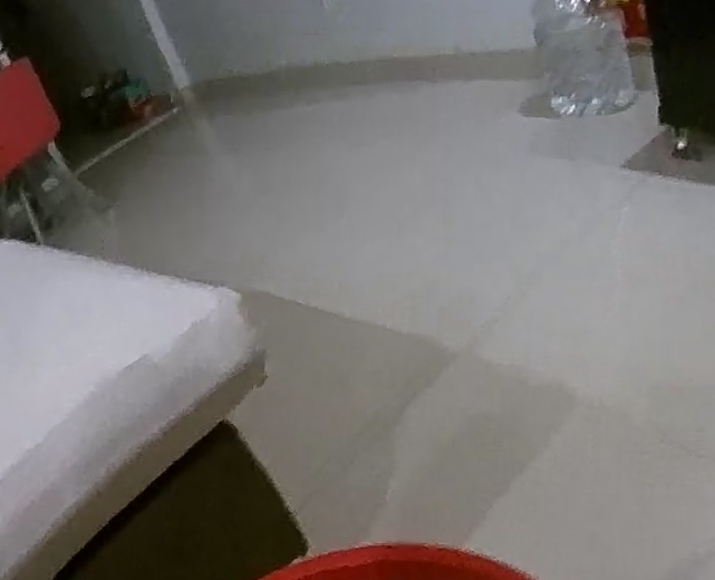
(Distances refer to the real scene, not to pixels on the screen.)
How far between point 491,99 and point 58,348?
5.499 ft

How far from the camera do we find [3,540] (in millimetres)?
377

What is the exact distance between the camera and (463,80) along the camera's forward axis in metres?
2.173

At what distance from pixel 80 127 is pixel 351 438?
3.960 metres

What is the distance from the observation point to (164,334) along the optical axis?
46.7 centimetres

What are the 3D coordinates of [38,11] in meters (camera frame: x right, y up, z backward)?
(-2.208, 2.092, -4.234)

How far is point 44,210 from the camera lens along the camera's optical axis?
2533mm

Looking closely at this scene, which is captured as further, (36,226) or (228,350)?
(36,226)

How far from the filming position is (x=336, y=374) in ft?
3.546

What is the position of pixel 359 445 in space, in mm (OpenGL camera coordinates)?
(3, -212, -924)

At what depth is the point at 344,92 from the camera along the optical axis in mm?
2507

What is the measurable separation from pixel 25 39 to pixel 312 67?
291.1cm

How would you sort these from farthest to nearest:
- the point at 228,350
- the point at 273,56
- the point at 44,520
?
the point at 273,56
the point at 228,350
the point at 44,520

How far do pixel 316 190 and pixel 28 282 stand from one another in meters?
1.197

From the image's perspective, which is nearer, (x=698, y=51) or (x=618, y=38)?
(x=698, y=51)

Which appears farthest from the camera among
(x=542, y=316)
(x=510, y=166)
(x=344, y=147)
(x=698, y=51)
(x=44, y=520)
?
(x=344, y=147)

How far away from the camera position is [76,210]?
2.561m

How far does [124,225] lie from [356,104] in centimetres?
86.6

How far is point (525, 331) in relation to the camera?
3.317 feet

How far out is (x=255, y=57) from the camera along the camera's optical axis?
9.978 ft

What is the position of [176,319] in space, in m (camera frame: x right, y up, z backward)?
(-0.128, -0.017, -0.478)

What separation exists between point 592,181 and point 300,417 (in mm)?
773

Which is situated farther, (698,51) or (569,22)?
(569,22)
